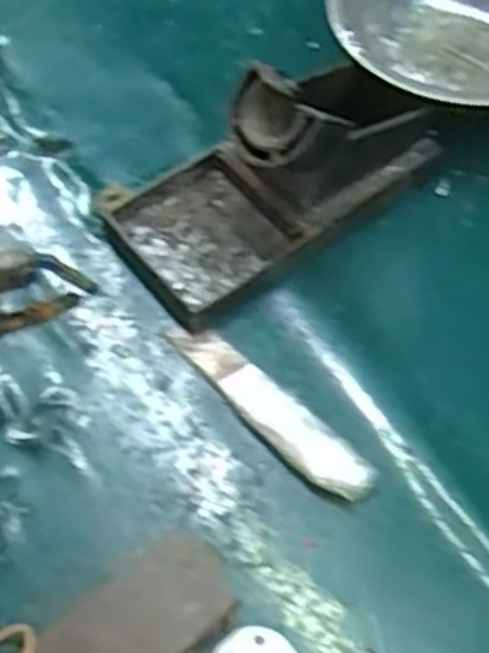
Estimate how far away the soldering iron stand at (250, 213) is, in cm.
41.4
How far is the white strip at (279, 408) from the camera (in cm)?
37.3
